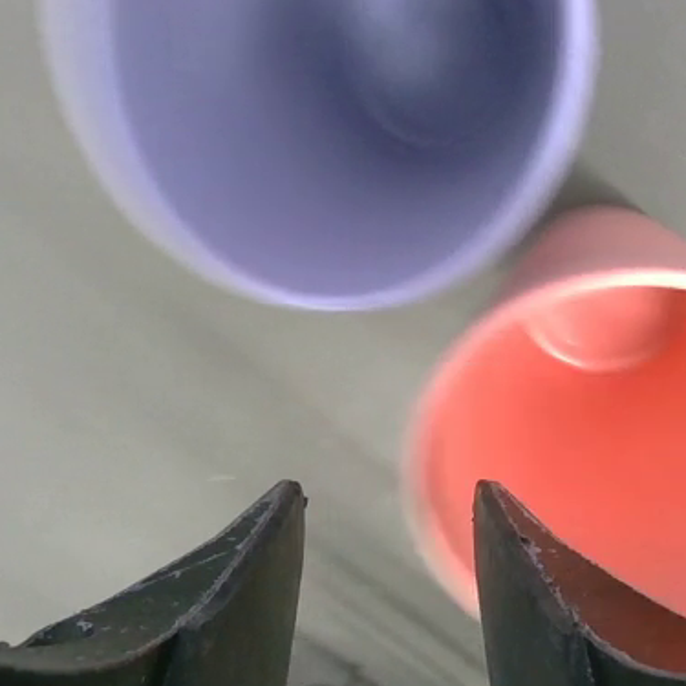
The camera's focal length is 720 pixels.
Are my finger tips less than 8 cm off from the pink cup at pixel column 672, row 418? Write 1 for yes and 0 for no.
0
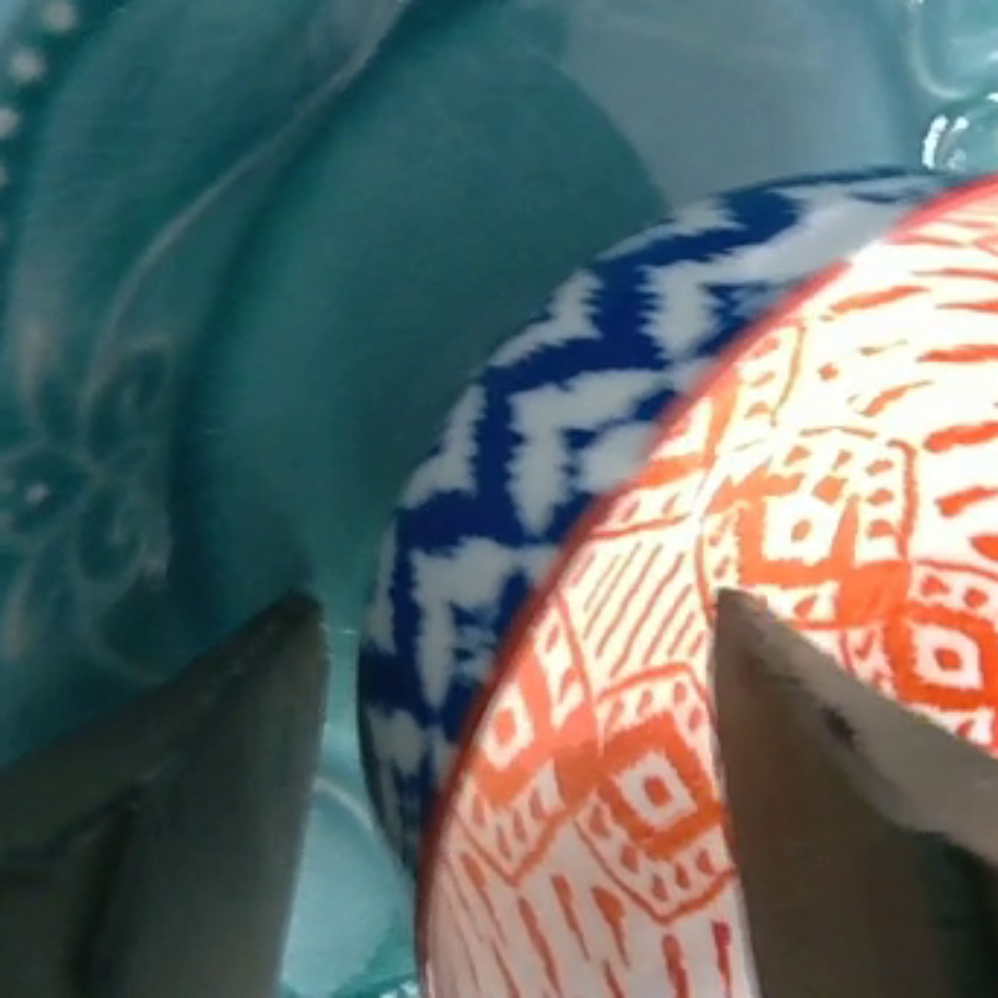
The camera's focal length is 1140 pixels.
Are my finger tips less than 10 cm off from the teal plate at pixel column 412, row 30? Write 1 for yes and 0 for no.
1
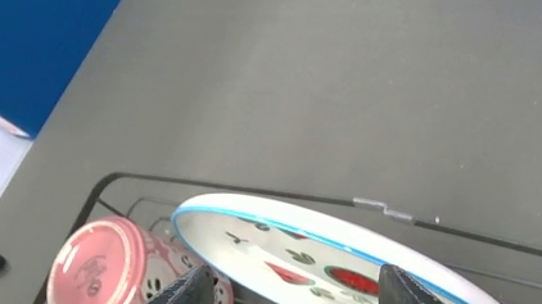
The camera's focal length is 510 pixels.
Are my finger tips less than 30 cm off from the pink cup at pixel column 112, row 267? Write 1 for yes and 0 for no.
1
